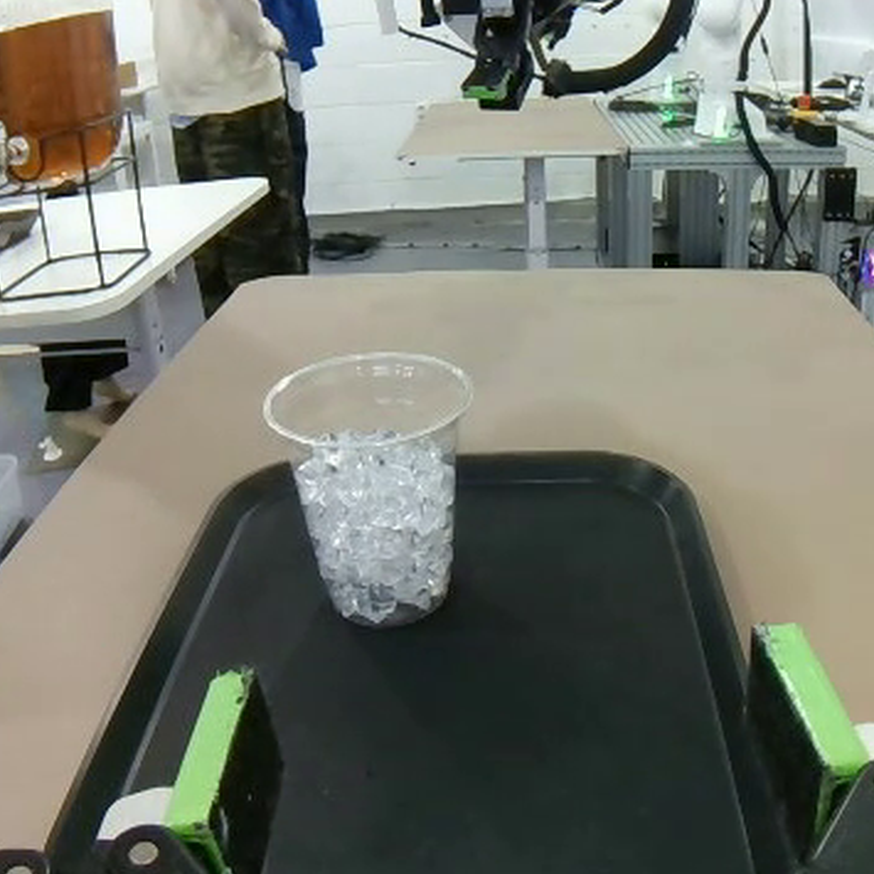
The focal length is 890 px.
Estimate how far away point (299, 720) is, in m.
0.354
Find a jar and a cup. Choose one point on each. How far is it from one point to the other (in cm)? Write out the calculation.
Jar: at (45, 60), depth ≈ 74.4 cm
Cup: at (375, 515), depth ≈ 37.7 cm
Gap across the image ≈ 56.0 cm
Depth gap = 74.4 − 37.7 = 36.7 cm
Distance = √(gap across the image² + depth gap²) = √(56.0² + 36.7²) = 67.0 cm
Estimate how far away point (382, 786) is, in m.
0.322
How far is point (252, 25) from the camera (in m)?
1.985
